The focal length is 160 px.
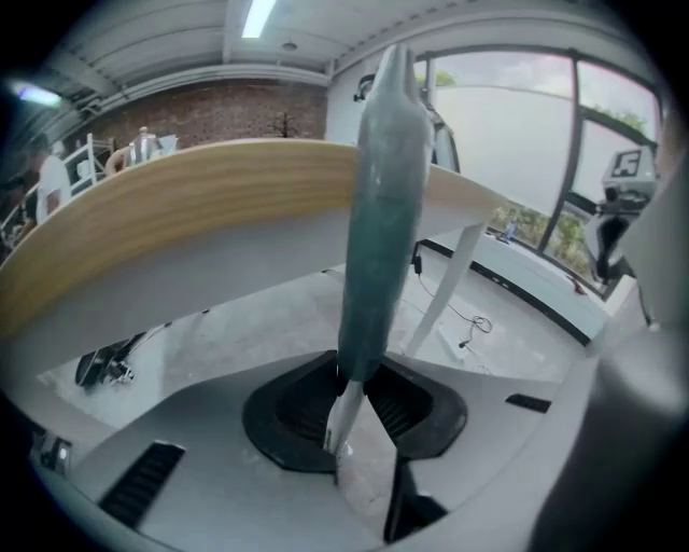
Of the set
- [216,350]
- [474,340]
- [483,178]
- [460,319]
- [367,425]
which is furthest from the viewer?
[483,178]

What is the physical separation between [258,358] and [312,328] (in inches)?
11.35

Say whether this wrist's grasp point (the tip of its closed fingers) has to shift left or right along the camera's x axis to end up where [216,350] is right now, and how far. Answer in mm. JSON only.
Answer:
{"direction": "left", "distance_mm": 609}

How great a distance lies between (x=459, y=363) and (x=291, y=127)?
313.0 cm

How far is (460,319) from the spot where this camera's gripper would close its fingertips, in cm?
102.3

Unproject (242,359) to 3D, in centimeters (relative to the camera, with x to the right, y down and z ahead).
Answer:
(-45.1, 37.0, 59.9)

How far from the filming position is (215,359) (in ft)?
1.869

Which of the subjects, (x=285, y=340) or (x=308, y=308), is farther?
(x=308, y=308)

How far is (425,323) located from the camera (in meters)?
0.541

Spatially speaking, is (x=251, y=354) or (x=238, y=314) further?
(x=238, y=314)

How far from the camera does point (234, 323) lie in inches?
29.20

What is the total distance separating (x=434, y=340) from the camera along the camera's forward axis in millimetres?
746

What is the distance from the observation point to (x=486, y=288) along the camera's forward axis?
43.23 inches

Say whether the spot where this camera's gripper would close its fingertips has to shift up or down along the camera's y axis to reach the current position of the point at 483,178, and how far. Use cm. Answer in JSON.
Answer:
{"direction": "up", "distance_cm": 95.6}

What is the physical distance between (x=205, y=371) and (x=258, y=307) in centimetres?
43.0

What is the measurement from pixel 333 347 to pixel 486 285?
135.7cm

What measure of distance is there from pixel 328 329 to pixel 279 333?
24.5 centimetres

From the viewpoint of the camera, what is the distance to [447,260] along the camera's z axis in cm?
146.2

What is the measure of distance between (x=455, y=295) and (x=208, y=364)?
149.5 cm

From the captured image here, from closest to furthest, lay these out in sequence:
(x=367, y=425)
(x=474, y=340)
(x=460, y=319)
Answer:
(x=367, y=425) → (x=474, y=340) → (x=460, y=319)

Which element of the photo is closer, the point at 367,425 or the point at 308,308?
the point at 367,425

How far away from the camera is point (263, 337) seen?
27.68 inches

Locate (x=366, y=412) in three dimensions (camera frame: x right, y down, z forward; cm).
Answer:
(7.7, 49.9, 48.6)

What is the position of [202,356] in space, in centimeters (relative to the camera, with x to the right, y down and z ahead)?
(-66.2, 37.7, 56.5)

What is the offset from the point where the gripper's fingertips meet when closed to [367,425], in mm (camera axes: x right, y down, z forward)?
(70, 474, 338)

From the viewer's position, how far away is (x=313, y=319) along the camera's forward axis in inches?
32.46

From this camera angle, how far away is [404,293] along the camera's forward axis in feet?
3.428
